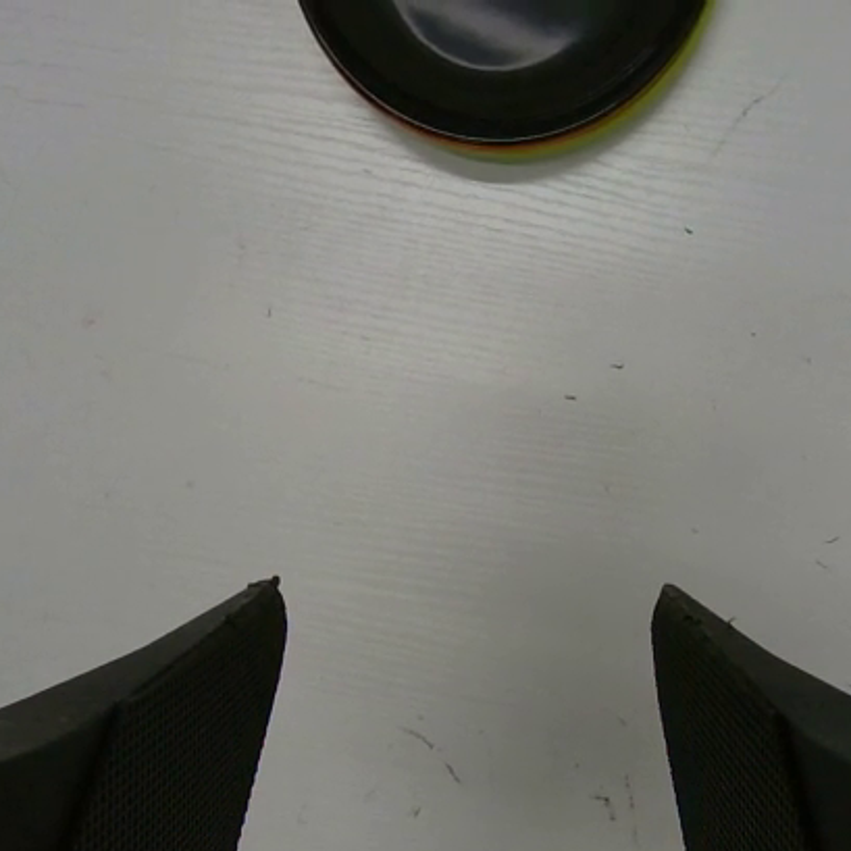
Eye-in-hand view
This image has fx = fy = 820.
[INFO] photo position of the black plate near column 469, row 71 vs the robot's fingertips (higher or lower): higher
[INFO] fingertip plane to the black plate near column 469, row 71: 22.2 cm
